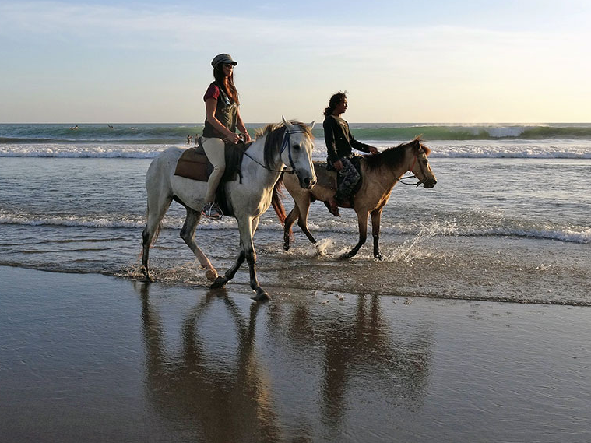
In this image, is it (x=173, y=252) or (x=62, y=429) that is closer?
(x=62, y=429)

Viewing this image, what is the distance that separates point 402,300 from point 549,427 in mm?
2851

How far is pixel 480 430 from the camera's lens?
346 cm

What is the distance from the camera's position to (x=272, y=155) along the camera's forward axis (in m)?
6.11

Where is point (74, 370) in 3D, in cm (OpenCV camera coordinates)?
(-156, 105, 419)

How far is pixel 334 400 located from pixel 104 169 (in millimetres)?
20672

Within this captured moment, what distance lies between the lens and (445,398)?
12.8ft

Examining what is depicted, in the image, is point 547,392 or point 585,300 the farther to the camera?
point 585,300

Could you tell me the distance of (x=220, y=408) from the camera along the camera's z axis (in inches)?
145

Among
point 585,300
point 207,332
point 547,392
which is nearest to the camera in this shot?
point 547,392

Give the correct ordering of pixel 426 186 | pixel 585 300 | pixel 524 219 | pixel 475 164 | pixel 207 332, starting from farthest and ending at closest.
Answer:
1. pixel 475 164
2. pixel 524 219
3. pixel 426 186
4. pixel 585 300
5. pixel 207 332

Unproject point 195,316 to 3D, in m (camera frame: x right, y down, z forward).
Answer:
(-0.95, 0.90, 5.69)

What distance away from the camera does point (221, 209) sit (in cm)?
669

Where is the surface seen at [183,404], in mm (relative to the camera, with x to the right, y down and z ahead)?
(-698, 1138, 3730)

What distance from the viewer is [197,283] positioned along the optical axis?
702 cm

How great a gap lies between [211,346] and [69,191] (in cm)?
1168

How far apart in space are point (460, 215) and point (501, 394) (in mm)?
8214

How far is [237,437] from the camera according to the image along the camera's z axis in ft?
10.9

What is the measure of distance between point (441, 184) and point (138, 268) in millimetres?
11642

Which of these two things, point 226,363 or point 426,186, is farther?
point 426,186

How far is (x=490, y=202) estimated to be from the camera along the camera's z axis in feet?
44.9

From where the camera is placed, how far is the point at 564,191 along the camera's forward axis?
50.3 ft

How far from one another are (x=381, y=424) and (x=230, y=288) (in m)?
3.55
